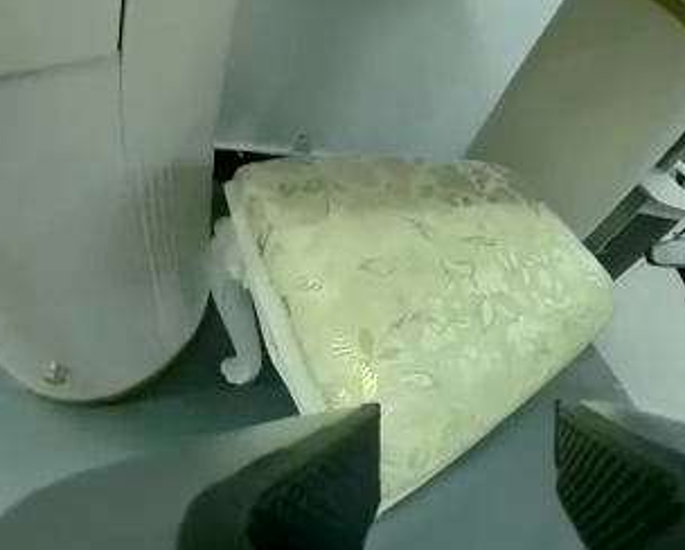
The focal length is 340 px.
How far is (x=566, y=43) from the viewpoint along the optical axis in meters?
0.319

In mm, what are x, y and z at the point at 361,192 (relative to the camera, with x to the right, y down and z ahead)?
(14, -67, 280)

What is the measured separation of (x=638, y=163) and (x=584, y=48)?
186mm

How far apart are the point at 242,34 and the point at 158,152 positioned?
16.40 inches

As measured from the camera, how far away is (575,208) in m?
0.424

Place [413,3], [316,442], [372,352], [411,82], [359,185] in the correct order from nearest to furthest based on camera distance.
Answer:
[316,442] < [372,352] < [359,185] < [413,3] < [411,82]

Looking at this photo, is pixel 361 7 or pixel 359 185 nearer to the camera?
pixel 359 185

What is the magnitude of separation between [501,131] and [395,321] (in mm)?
395

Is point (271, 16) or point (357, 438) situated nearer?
point (357, 438)

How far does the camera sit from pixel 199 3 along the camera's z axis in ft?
0.716

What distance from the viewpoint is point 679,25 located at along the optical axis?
190 mm

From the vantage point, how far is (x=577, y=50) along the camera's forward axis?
1.013 ft

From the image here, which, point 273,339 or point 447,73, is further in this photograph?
point 447,73

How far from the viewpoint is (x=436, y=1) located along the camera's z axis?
0.510m

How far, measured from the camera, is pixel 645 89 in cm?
26.8

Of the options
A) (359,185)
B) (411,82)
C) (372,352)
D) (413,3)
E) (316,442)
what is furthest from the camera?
(411,82)

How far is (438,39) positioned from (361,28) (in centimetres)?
16.5

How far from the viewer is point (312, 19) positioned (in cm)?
54.8

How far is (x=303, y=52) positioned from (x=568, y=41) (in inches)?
19.28

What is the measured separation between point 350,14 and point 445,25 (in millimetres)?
194

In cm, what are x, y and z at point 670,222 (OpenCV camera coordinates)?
(131.2, -19.2, 94.4)

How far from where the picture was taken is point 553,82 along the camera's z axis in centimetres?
35.3

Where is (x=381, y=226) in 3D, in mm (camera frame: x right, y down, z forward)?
(29, -37, 262)
